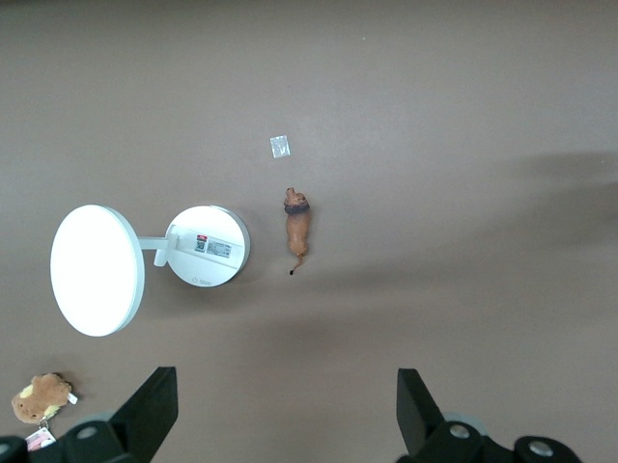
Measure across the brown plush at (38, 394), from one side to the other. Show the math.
Actual size ≈ 5.7 cm
Edge pixels: (29, 385), (55, 412)
Size in pixels = √((55 - 29)² + (412 - 385)²) = 37 px
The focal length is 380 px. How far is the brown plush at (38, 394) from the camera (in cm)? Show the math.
Depth = focal length · actual size / size in pixels = 380 · 5.7 / 37 = 58.5 cm
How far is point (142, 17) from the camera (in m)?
0.539
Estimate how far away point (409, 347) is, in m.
0.572
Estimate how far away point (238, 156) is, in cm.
55.4
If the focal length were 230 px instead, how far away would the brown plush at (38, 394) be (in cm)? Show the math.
Depth = focal length · actual size / size in pixels = 230 · 5.7 / 37 = 35.4 cm
